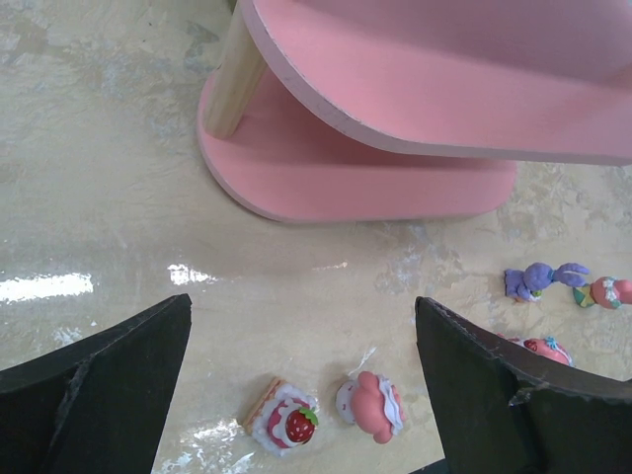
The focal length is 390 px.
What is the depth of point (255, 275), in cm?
35.0
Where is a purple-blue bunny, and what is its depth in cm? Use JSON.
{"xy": [525, 285], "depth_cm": 45.6}
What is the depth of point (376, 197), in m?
0.390
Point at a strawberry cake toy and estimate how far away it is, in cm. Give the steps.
Pixel: (281, 422)
Edges: (266, 447), (302, 391)
Apparent span = √((302 − 266)² + (447 − 391)²) = 67 px
True span ≈ 4.9 cm
Depth = focal length × true span ÷ apparent span = 390 × 4.9 ÷ 67 = 28.5 cm
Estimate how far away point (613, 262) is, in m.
0.591
